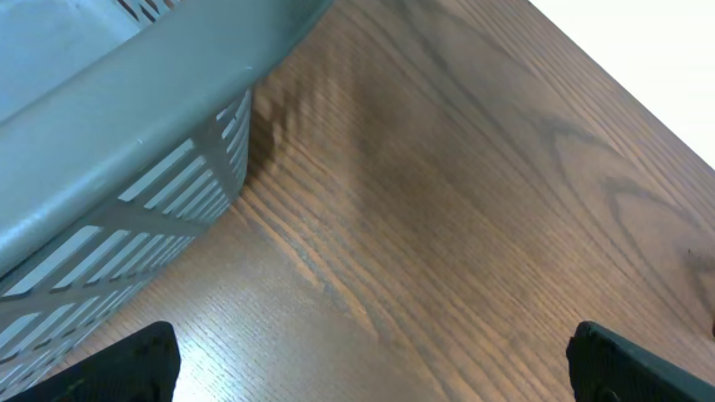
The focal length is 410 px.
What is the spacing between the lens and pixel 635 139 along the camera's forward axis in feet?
1.313

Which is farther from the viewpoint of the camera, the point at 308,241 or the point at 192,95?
the point at 308,241

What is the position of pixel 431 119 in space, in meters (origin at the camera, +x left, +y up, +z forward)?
(-0.068, 0.075, 0.372)

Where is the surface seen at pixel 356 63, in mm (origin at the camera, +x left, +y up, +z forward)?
(1, 126, 371)

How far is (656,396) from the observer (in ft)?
0.205

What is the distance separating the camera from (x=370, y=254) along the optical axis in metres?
0.342

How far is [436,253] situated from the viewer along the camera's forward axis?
35.0 centimetres

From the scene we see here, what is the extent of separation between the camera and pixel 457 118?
376mm

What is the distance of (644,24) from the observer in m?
0.354

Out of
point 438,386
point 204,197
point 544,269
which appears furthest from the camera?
point 544,269

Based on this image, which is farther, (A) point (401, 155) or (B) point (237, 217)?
(A) point (401, 155)

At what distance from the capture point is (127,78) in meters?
0.084

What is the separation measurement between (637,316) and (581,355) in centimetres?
36.2

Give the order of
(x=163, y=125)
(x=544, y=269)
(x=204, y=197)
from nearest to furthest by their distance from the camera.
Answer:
(x=163, y=125) < (x=204, y=197) < (x=544, y=269)

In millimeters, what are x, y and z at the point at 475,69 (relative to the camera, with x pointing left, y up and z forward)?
(-114, 127, 388)

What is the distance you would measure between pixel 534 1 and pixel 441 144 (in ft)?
0.626

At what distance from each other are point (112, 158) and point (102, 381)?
0.042 metres

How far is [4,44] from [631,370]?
42.8cm

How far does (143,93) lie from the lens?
0.275 ft

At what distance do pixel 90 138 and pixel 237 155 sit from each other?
0.118 m

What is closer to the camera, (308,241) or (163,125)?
(163,125)

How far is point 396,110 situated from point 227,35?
0.958 ft

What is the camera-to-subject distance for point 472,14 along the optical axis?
0.399 m
